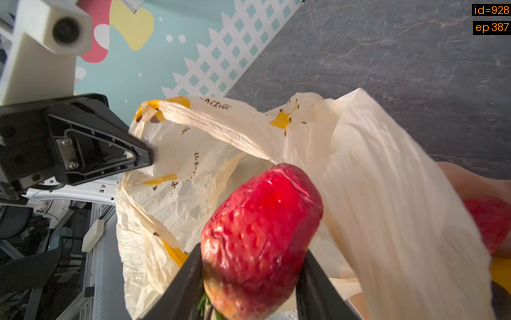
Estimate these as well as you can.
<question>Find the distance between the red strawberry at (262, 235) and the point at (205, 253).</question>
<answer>2.8 cm</answer>
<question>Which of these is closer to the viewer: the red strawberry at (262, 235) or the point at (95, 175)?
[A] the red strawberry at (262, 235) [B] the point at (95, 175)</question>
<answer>A</answer>
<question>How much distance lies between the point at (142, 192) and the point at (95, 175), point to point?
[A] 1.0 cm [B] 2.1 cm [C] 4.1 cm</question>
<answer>C</answer>
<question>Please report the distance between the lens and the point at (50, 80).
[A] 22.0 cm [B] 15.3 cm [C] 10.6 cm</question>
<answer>B</answer>
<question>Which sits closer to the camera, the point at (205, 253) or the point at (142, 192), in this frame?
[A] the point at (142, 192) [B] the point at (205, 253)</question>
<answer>B</answer>
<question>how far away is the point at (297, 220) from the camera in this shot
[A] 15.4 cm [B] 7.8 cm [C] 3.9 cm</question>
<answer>B</answer>
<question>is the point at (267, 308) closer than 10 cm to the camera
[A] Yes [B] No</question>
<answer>A</answer>
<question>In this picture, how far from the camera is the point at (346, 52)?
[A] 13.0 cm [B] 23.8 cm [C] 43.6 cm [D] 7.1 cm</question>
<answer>C</answer>
